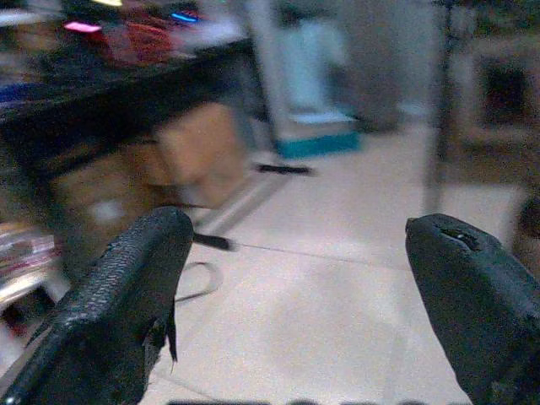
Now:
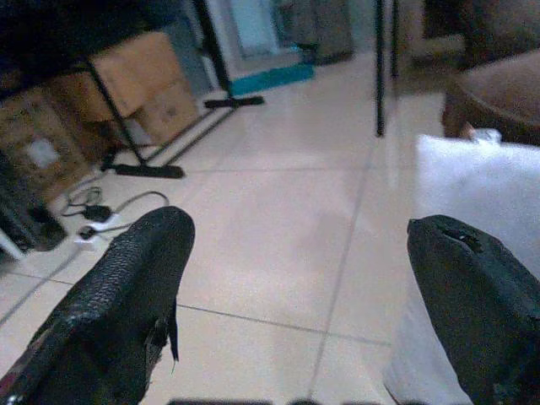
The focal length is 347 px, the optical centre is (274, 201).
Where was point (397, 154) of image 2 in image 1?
hidden
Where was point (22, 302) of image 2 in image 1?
hidden
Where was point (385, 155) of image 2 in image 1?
hidden
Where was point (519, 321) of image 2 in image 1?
on the gripper
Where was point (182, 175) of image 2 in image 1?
[230, 247]
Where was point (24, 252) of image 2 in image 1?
hidden
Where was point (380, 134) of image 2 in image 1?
hidden
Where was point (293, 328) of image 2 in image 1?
out of view
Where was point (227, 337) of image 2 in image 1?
out of view
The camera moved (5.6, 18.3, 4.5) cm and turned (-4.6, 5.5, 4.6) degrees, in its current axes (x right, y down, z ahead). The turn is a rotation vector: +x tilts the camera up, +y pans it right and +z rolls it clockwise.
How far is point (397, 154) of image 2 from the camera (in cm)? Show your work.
In image 1: hidden, so can't triangulate
Depth by eye ≈ 103.4 cm
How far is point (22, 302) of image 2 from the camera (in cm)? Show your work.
In image 1: hidden, so can't triangulate
Depth by eye ≈ 90.4 cm
